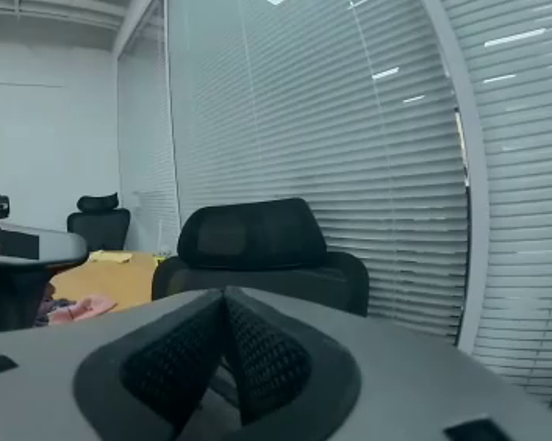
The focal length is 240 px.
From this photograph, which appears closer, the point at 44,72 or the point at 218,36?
the point at 218,36

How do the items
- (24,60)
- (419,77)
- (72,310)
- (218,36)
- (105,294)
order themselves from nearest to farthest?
1. (419,77)
2. (72,310)
3. (105,294)
4. (218,36)
5. (24,60)

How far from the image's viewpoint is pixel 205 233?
606 mm

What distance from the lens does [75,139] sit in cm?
154.0

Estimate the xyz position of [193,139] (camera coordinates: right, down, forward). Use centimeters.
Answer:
(-36.0, -34.9, 94.7)

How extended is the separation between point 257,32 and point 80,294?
107.0cm

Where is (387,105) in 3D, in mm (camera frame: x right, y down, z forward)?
(255, -242, 473)

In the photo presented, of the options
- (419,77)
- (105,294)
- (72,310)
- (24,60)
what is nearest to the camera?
(419,77)

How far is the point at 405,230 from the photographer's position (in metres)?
0.511

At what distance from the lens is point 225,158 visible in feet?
2.736

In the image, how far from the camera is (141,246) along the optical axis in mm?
1569

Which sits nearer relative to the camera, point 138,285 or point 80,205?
point 138,285

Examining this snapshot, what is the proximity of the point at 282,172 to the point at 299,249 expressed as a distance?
25.1 centimetres

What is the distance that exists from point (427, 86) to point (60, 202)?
2415mm

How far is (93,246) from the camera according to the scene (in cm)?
143.9

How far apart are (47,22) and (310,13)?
2.740 metres

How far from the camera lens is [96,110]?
63.96 inches

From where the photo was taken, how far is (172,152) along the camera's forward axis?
1048 millimetres

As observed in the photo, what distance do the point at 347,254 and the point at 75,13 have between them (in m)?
2.638

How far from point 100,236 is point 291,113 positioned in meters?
1.634

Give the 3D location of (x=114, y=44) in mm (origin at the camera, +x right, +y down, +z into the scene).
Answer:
(-1566, -1709, 1570)

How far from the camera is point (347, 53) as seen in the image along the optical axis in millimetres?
487

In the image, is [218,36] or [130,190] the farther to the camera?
[130,190]
